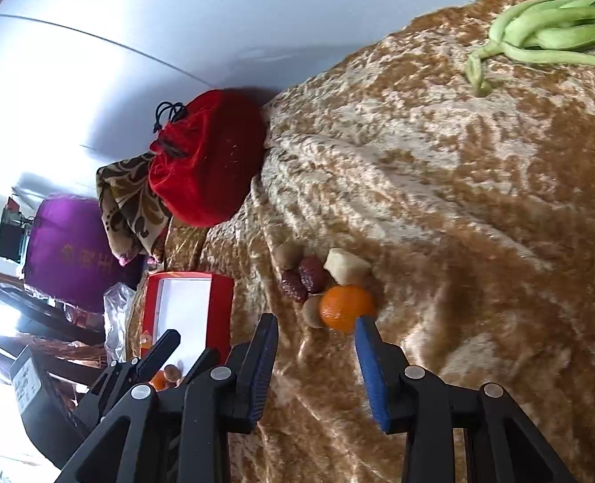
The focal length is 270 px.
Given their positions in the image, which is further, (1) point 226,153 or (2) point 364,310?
(1) point 226,153

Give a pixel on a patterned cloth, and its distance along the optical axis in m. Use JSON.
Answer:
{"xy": [128, 208], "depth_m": 0.407}

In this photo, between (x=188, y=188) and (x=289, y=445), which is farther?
(x=188, y=188)

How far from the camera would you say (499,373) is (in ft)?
0.301

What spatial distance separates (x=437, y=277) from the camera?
13.4 cm

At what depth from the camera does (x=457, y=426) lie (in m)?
0.058

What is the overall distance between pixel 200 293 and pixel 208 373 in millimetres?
266

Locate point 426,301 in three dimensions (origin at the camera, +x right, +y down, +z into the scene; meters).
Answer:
(0.071, 0.033, 0.137)

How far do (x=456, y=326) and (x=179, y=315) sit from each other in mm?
357

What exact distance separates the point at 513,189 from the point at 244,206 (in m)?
0.242

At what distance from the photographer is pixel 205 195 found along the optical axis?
0.271 meters

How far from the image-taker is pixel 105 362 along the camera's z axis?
0.625 meters

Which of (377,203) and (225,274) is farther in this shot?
(225,274)

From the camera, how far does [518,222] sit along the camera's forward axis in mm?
103

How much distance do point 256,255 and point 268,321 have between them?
0.146 meters

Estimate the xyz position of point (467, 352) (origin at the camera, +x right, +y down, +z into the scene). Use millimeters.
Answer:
(86, 57, 111)

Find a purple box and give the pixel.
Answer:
(71, 248)

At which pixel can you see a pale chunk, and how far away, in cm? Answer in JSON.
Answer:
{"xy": [346, 266], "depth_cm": 16.1}

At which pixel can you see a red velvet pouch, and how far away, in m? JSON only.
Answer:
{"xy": [208, 164], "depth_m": 0.255}

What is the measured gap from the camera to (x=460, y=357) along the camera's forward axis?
11.2 centimetres

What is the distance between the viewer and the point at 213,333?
0.815 feet
